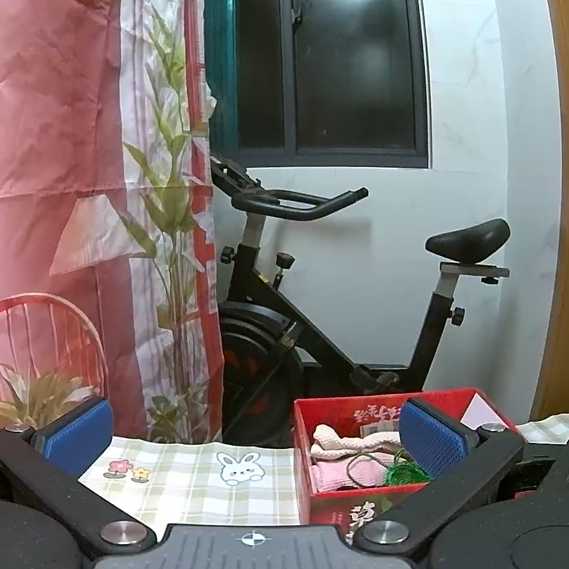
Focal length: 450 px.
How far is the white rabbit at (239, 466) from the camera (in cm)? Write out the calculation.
Actual span ≈ 6.2 cm
Opposite edges: (221, 470), (258, 463)
Span in the image = √((258 - 221)² + (470 - 463)²) = 38 px
Distance from the camera = focal length · actual span / span in the image = 450 · 6.2 / 38 = 73.4 cm
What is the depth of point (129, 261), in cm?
85.8
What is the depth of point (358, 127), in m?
1.523
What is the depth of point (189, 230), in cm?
109.1
